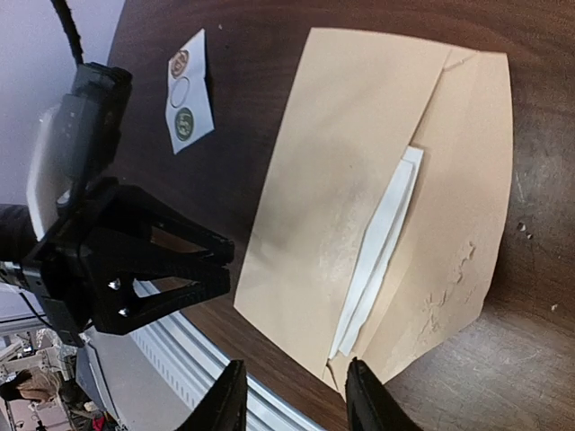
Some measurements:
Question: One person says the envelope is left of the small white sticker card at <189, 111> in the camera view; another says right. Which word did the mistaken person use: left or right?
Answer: left

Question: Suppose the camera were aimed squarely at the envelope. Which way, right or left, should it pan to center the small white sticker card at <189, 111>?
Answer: left

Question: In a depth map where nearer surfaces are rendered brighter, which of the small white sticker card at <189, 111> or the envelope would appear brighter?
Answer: the envelope

